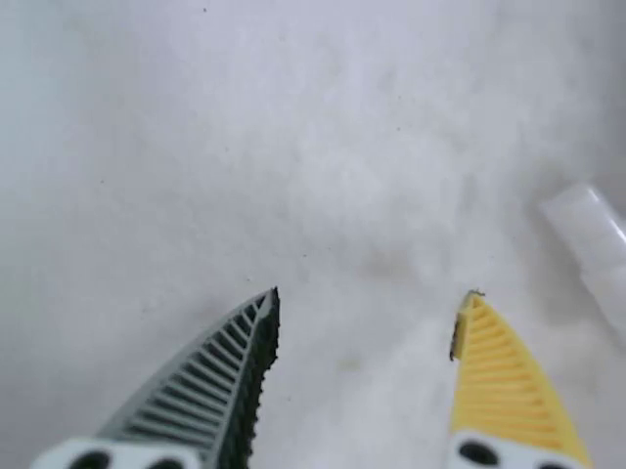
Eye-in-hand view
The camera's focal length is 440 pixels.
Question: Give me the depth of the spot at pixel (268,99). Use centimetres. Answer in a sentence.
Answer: The spot at pixel (268,99) is at a depth of 15.1 centimetres.

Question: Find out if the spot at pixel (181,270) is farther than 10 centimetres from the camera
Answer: yes

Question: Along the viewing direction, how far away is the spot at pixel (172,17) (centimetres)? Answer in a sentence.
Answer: The spot at pixel (172,17) sits 15.4 centimetres from the camera.

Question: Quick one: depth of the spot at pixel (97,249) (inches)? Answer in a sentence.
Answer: From where the picture was taken, the spot at pixel (97,249) is about 6.0 inches away.

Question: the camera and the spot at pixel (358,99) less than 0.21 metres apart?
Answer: yes

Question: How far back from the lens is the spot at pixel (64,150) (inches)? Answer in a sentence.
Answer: Measured from the camera, the spot at pixel (64,150) is 6.1 inches away.

